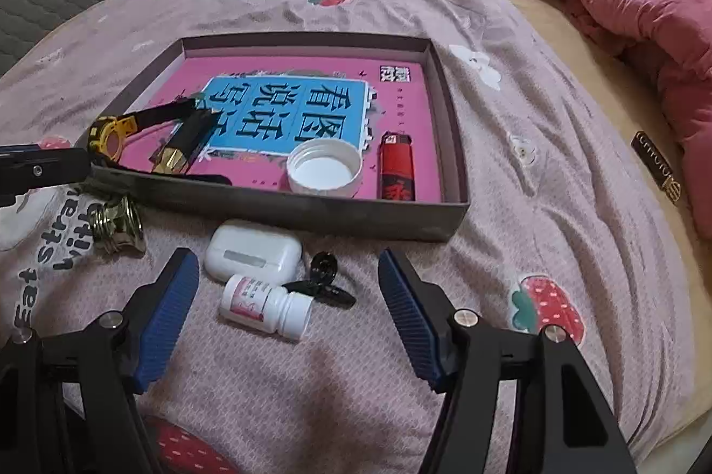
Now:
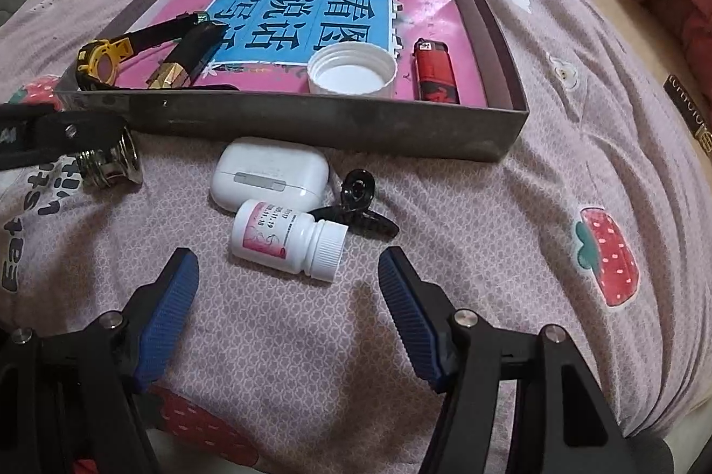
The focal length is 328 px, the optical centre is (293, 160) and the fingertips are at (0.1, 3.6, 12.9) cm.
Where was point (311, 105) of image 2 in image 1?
[288, 199]
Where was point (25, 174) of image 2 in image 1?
[39, 229]
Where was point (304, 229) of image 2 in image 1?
[278, 299]
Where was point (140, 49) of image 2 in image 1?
[143, 126]
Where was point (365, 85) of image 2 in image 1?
[336, 179]
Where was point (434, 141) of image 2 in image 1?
[390, 227]
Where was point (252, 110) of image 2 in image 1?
[240, 199]
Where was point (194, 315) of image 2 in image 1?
[190, 361]
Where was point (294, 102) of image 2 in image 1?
[274, 196]
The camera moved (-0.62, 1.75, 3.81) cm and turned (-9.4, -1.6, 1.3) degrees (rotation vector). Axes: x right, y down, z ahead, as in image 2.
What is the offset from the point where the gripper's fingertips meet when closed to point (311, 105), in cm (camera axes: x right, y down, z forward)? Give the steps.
Same point in image 1: (288, 199)
Lens distortion: small
Without the rotation = (288, 199) rotated by (9.4, 1.6, -1.3) degrees = (297, 145)
Parallax in y = 145 - 105 = 40 px
Pixels from centre = 145 - 160 = -15 px
Depth = (focal length * move down - pixels from centre * move ahead) / parallax = (328 * 1.75 - (-15) * 3.81) / 40 = (574 - (-57.15)) / 40 = 631.15 / 40 = 15.8 cm
Right of the camera = (x - centre x) * depth / focal length = (311 - 293) * 15.8 / 328 = 0.9 cm
Down from the camera = (y - centre y) * depth / focal length = (105 - 160) * 15.8 / 328 = -2.6 cm
Offset = (right, down, depth) - fingertips = (0.9, -2.6, 15.8) - (0.1, 3.6, 12.9) = (0.8, -6.2, 2.9) cm
Is that point where the fingertips would close? no
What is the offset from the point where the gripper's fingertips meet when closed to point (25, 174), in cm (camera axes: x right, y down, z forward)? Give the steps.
Same point in image 1: (39, 229)
Lens distortion: significant, but it mostly cancels in the depth
Without the rotation = (39, 229) rotated by (9.4, 1.6, -1.3) degrees = (60, 179)
Parallax in x = 60 - 25 = 35 px
Pixels from centre = 60 - 293 = -233 px
Depth = (focal length * move right - pixels from centre * move ahead) / parallax = (328 * (-0.62) - (-233) * 3.81) / 35 = (-203.36 - (-887.73)) / 35 = 684.37 / 35 = 19.6 cm
Right of the camera ~ -21.3 cm
Down from the camera ~ 1.1 cm
Offset = (right, down, depth) - fingertips = (-21.3, 1.1, 19.6) - (0.1, 3.6, 12.9) = (-21.4, -2.5, 6.7) cm
Is that point where the fingertips would close? no
